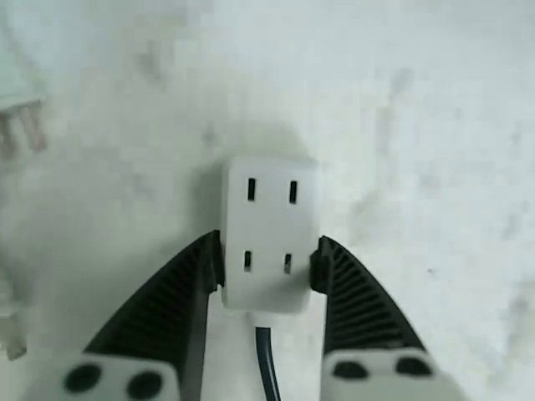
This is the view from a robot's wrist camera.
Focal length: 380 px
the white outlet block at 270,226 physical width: 3.2 cm.
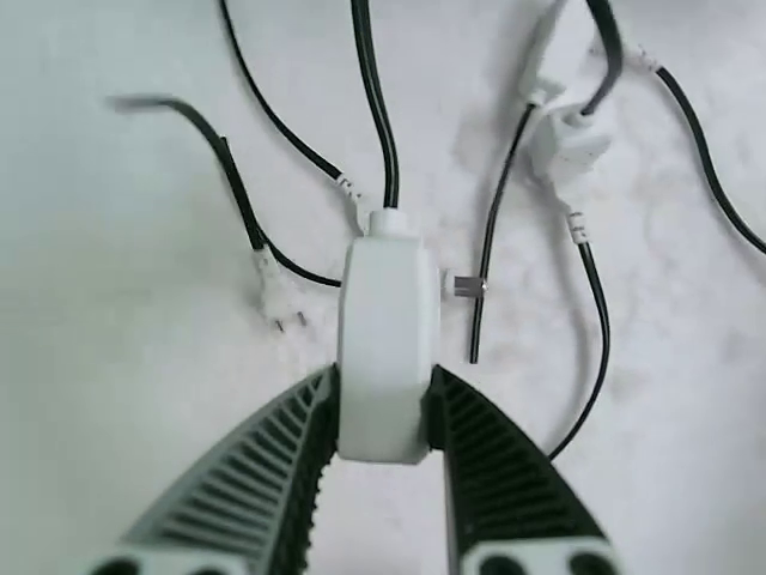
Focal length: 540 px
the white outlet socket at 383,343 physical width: 2.2 cm.
